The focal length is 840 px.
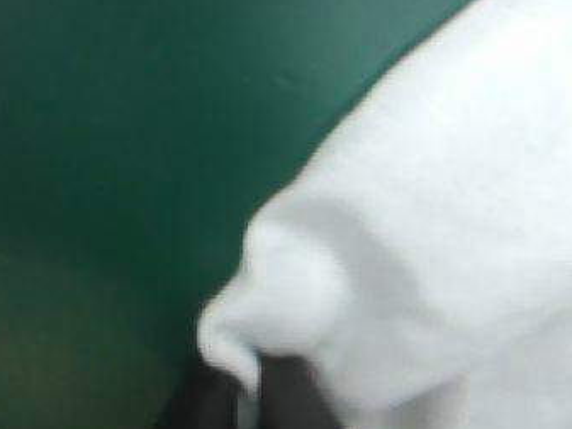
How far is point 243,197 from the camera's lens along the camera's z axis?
0.342ft

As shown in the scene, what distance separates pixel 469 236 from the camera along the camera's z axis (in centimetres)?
10.2

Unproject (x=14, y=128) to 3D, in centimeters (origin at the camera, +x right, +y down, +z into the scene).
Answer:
(-3.2, -1.0, 9.8)

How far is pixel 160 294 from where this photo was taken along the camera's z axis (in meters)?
0.108

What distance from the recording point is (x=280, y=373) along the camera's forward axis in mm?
108

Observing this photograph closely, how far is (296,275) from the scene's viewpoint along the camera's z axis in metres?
0.106

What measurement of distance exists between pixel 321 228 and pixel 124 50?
3.2cm

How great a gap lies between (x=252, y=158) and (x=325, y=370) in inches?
1.18

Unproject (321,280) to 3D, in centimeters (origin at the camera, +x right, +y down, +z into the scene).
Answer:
(0.4, 0.8, 10.6)

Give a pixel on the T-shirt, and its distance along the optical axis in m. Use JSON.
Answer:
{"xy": [296, 295], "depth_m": 0.106}

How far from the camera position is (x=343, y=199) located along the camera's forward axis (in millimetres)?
102

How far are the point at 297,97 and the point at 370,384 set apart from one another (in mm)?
39

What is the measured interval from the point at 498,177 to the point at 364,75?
20 mm

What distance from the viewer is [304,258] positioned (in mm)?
106

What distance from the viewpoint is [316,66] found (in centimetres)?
9.9
